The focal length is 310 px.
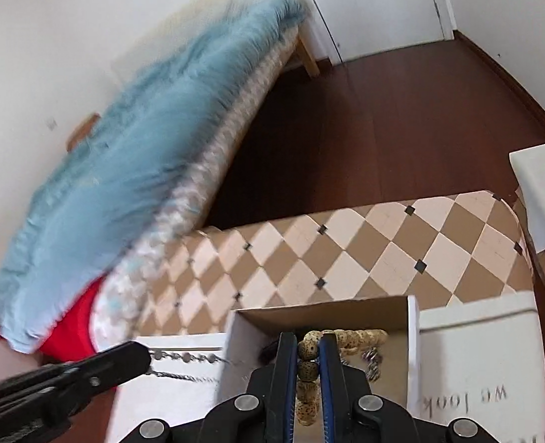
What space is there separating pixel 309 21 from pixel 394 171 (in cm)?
147.1

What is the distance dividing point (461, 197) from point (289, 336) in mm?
334

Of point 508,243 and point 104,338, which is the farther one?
point 104,338

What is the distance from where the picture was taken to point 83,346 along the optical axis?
0.503 metres

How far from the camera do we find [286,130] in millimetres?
1668

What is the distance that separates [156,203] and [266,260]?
354mm

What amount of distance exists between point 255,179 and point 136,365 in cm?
135.5

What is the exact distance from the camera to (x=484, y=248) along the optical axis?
0.926 feet

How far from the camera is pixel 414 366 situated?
7.34 inches

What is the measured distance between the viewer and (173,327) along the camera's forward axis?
1.438ft

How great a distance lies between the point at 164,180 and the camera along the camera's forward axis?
66.4 cm

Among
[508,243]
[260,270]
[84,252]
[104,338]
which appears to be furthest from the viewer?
[84,252]

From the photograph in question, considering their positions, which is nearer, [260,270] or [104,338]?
[260,270]

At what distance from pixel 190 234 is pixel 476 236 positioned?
57.4cm

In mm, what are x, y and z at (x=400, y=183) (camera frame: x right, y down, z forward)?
(453, -147, 1033)

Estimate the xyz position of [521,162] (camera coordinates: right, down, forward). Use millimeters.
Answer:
(615, -176, 583)

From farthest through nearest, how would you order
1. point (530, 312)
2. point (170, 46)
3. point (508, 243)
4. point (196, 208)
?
1. point (170, 46)
2. point (196, 208)
3. point (508, 243)
4. point (530, 312)

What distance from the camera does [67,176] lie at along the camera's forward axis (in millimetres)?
1049

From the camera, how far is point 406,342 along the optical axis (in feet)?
0.862

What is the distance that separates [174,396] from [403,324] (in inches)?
12.23

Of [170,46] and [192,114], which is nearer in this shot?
[192,114]

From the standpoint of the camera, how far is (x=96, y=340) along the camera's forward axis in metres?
0.491

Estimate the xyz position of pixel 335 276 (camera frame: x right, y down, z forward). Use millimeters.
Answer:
(75, 65, 359)
